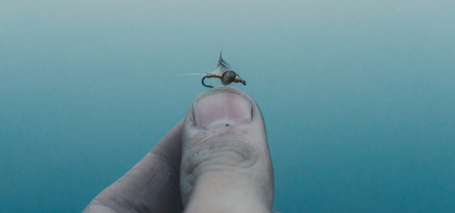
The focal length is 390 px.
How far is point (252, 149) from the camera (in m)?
0.077
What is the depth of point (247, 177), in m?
0.072
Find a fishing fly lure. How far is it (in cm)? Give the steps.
Location: (222, 74)
Edge pixels: (183, 74), (246, 82)
Size in the image = sqrt((246 - 183)^2 + (82 - 74)^2) = 64 px
Physical size: about 1.6 cm
Distance = focal length * physical size / size in the image = 390 * 1.6 / 64 = 9.8 cm
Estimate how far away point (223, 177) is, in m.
0.072
